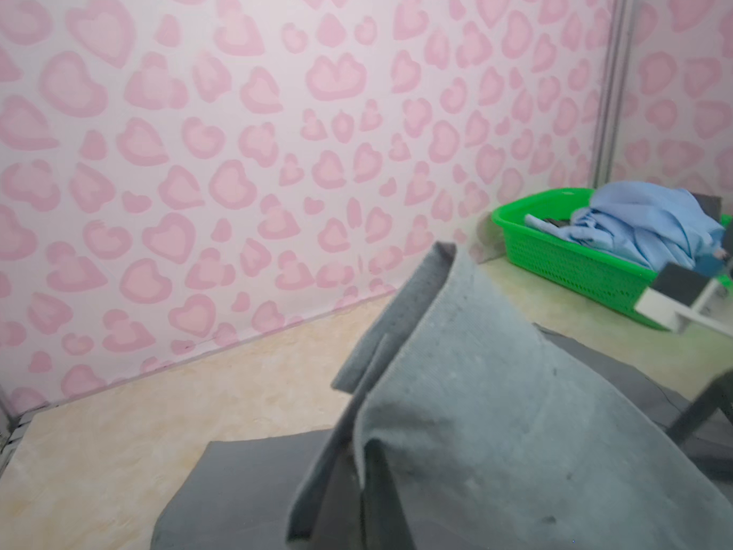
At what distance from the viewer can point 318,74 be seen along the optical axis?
54.8cm

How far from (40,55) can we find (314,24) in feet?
1.157

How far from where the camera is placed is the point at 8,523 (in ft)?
1.267

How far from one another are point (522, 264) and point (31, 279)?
808mm

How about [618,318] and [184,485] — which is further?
[618,318]

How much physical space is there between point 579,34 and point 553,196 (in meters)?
0.296

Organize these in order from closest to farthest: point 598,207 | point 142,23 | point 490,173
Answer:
point 142,23, point 598,207, point 490,173

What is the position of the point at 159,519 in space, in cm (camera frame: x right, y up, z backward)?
(-21.2, -23.3, -37.2)

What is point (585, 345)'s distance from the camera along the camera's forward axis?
52.3 centimetres

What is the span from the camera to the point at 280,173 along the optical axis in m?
0.577

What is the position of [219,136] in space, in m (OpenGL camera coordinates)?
(-0.221, 0.195, -0.525)

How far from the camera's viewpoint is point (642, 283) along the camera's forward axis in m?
0.505

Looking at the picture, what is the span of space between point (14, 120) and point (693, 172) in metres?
1.098

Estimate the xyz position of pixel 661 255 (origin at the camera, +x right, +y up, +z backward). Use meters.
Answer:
(0.399, 0.026, -0.492)

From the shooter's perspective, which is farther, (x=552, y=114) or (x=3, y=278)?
(x=552, y=114)

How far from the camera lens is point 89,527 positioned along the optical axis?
37.5 cm

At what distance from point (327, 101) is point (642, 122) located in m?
0.660

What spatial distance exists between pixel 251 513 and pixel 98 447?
24.4 centimetres

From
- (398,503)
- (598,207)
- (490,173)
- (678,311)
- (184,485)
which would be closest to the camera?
(398,503)

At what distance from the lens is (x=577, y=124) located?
0.773 m

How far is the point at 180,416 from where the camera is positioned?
48.9 centimetres

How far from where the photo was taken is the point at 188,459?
43.2 cm

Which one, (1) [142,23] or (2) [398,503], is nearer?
(2) [398,503]
